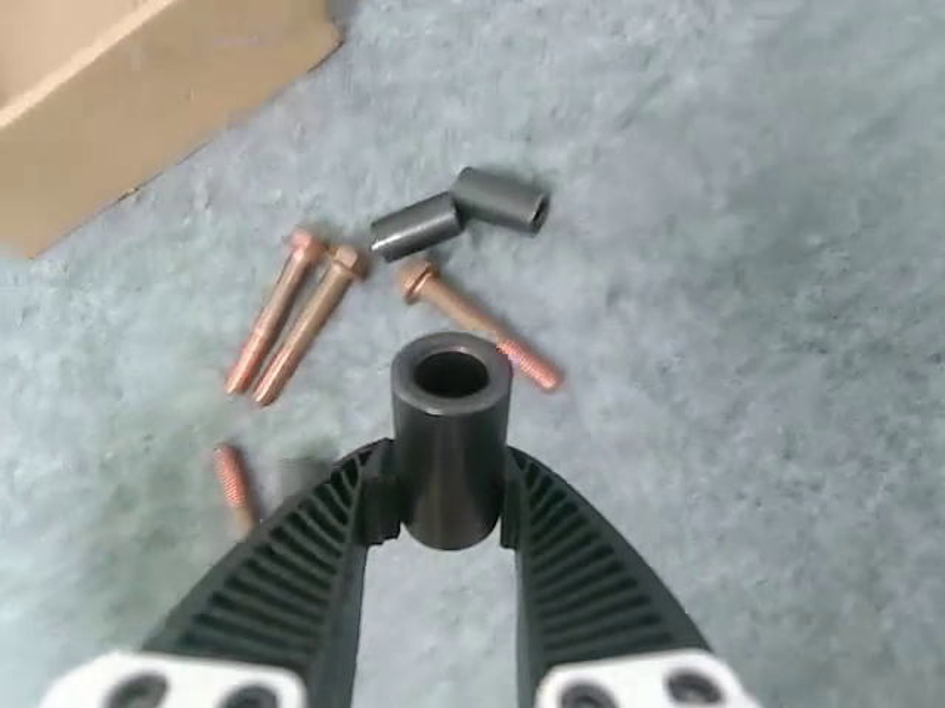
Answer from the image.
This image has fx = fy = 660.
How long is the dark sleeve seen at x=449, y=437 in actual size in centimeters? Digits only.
4.2
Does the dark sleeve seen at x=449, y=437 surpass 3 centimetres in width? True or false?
False.
